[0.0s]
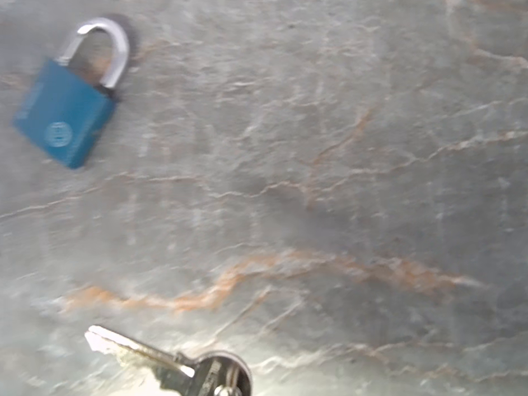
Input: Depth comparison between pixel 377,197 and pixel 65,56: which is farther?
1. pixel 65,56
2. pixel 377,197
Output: 1. pixel 65,56
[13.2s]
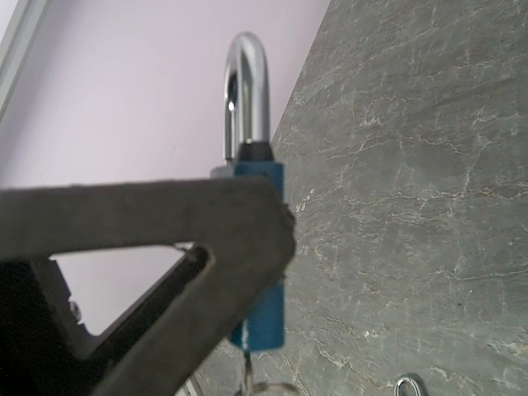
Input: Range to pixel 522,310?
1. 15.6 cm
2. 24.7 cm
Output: 2. 24.7 cm
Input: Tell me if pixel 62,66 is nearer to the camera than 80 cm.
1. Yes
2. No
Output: 1. Yes
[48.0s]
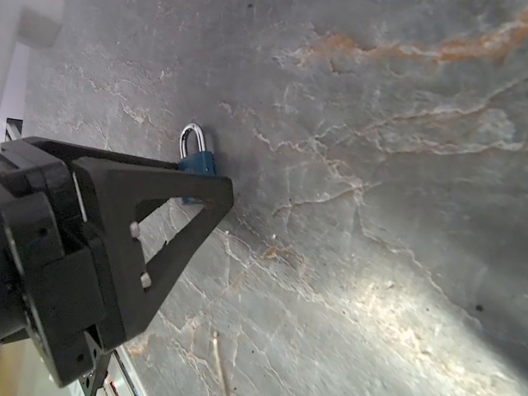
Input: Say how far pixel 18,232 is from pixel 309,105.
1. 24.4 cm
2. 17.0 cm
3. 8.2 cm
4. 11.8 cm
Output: 4. 11.8 cm
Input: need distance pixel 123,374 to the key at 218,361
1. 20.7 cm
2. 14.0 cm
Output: 2. 14.0 cm
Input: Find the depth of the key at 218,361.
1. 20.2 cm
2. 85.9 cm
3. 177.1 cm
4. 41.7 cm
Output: 1. 20.2 cm
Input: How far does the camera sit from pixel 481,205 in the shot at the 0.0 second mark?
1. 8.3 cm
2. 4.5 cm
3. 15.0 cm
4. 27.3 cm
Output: 3. 15.0 cm
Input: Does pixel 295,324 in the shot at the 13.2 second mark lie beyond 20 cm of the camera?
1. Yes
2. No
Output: 1. Yes
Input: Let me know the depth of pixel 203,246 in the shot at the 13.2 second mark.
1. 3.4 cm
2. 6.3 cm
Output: 2. 6.3 cm
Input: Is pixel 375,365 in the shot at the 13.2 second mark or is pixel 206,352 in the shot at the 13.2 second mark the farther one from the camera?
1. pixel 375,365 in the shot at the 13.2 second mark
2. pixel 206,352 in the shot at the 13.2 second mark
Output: 1. pixel 375,365 in the shot at the 13.2 second mark
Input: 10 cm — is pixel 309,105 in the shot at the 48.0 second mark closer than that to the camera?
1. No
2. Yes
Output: 1. No
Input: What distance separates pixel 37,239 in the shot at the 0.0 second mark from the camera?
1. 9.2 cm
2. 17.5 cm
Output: 2. 17.5 cm
